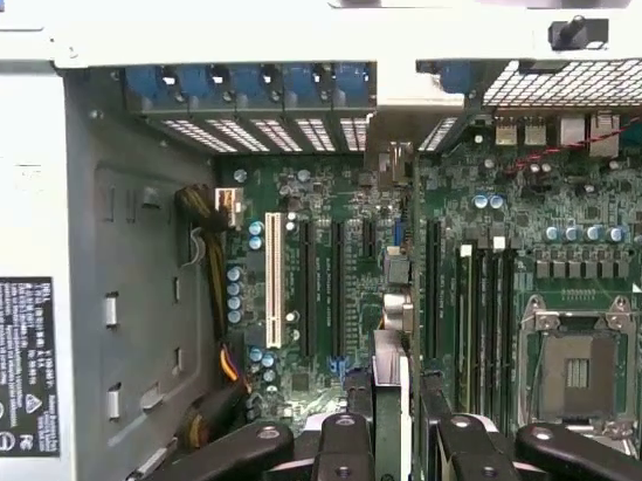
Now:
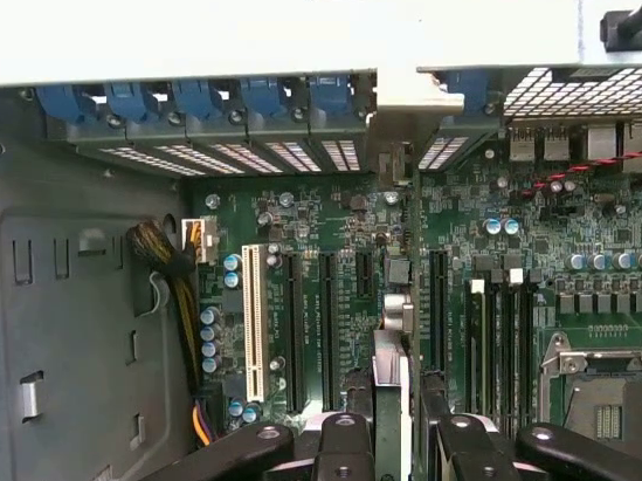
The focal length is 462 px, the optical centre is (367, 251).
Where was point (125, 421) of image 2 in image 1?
[169, 352]
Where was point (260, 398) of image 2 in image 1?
[277, 344]
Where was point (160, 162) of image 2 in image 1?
[205, 136]
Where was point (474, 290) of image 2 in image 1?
[463, 255]
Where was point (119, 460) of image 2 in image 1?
[165, 380]
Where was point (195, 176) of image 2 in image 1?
[227, 153]
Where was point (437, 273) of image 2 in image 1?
[432, 240]
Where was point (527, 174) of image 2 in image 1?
[511, 158]
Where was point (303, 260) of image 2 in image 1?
[317, 228]
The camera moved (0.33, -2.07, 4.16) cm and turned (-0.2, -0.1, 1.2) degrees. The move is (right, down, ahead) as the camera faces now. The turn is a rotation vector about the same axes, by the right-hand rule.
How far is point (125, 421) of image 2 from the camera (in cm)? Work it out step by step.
Match in image 1: (169, 352)
Lens distortion: small
Without the rotation = (169, 352) rotated by (0.2, 0.1, -1.2) degrees = (172, 354)
Shift in y = 354 - 421 = -67 px
Pixels from centre = 354 - 251 = 103 px
Depth = (focal length × move down - pixels from centre × move ahead) / shift = (462 × (-2.07) - 103 × 4.16) / (-67) = (-956.34 - 428.48) / (-67) = -1384.82 / (-67) = 20.7 cm
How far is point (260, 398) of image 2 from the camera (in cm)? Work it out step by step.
Match in image 1: (277, 344)
Lens distortion: small
Without the rotation = (277, 344) rotated by (0.2, 0.1, -1.2) degrees = (280, 344)
Shift in y = 344 - 398 = -54 px
Pixels from centre = 344 - 251 = 93 px
Depth = (focal length × move down - pixels from centre × move ahead) / shift = (462 × (-2.07) - 93 × 4.16) / (-54) = (-956.34 - 386.88) / (-54) = -1343.22 / (-54) = 24.9 cm
